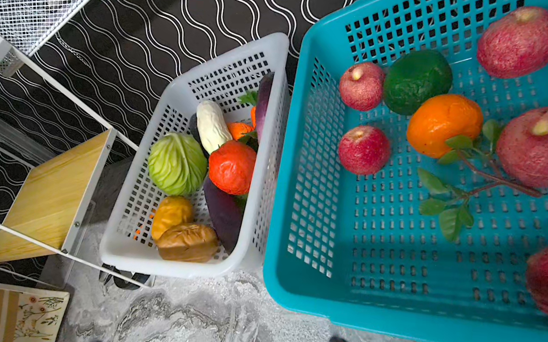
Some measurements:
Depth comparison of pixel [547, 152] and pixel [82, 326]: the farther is pixel [82, 326].
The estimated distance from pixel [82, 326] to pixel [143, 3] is 54cm.
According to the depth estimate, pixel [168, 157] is 43cm from the camera.
